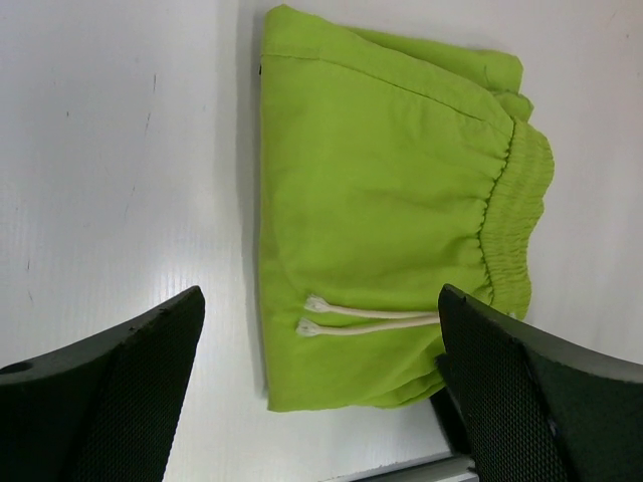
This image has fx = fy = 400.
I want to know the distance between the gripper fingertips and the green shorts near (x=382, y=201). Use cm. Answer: 15 cm
